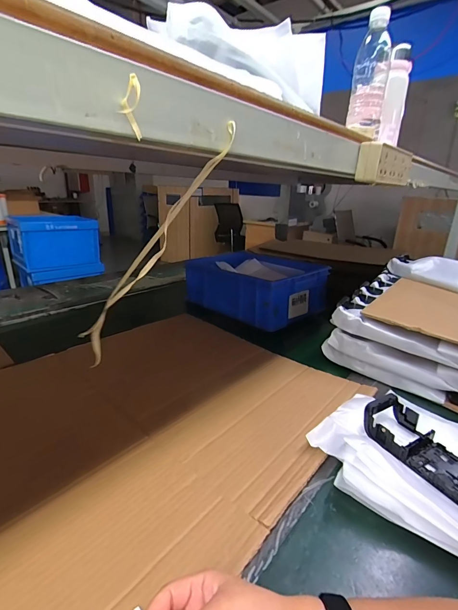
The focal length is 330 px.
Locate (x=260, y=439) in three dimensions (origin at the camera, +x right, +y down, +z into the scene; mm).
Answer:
(49, 213, 517)

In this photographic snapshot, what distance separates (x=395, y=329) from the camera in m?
0.66

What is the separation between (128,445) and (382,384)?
51.4cm

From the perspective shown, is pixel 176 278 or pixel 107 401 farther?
pixel 176 278

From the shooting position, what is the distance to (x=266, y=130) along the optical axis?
0.29 meters

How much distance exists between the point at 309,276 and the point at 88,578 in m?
0.82

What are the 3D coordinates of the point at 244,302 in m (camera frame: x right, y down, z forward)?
(0.044, -0.007, 0.912)

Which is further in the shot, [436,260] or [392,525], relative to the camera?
[436,260]

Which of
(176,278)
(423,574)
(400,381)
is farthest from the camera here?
(176,278)

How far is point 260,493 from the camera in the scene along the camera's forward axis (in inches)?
16.50

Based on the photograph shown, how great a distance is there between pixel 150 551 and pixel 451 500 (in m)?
0.37

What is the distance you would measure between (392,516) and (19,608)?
1.295 feet

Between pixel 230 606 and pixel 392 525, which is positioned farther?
pixel 392 525

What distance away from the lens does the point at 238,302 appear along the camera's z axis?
3.048ft

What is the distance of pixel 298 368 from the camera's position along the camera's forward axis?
74.9 cm

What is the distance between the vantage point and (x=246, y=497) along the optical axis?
1.357ft

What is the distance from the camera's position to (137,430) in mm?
520

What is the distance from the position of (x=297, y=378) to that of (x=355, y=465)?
11.56 inches

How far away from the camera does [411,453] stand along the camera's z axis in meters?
0.49

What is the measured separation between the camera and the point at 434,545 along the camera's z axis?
0.36 m

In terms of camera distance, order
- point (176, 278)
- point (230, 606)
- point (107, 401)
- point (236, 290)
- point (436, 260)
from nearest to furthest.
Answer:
1. point (230, 606)
2. point (107, 401)
3. point (236, 290)
4. point (436, 260)
5. point (176, 278)

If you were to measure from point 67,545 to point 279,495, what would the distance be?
0.24 meters

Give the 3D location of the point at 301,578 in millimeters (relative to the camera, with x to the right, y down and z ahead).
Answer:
(75, 282, 336)
